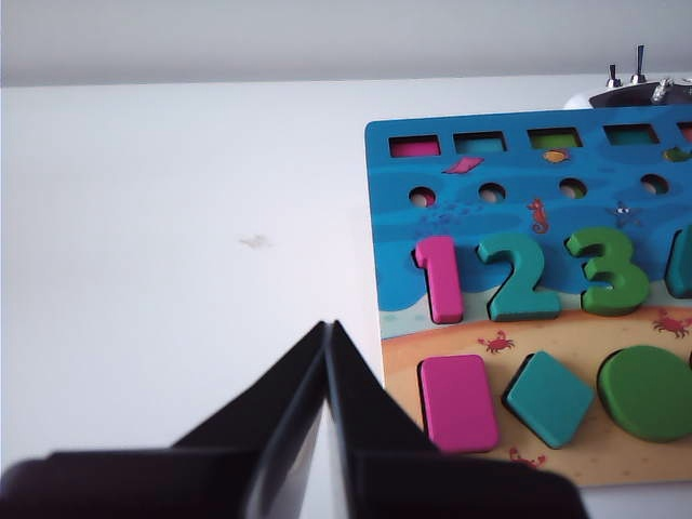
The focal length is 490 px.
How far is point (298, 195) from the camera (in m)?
0.318
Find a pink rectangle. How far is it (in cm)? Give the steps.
Pixel: (458, 402)
Opposite edges: (421, 409), (492, 399)
Apparent size = sqrt((492 - 421)**2 + (409 - 399)**2) = 72 px
Real size ~ 2.4 cm
Distance = focal length * real size / apparent size = 490 * 2.4 / 72 = 16.3 cm
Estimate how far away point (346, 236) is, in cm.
28.6
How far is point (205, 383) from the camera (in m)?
0.213
